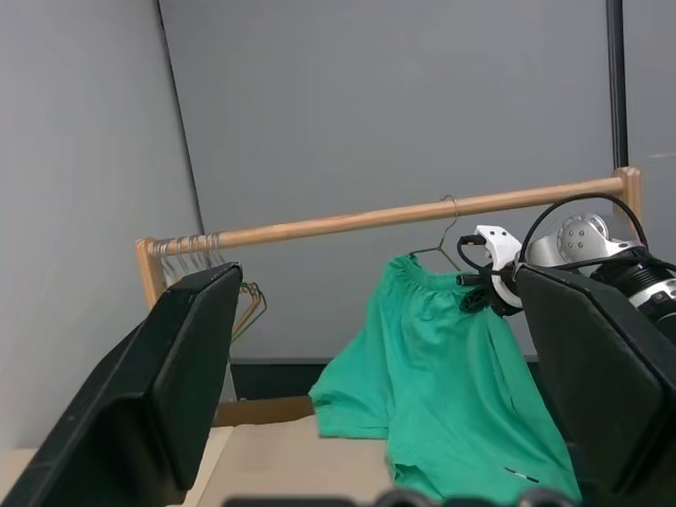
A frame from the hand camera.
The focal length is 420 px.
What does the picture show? Seen between two dark gripper jaws, a green garment hangs from a wooden clothes rack beside another robot arm, with more hangers bunched at the left end and grey panels behind.
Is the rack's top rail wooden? Yes, it's wooden.
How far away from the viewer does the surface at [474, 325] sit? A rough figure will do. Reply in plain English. From the viewpoint of this photo, the surface at [474, 325] is 0.57 m away.
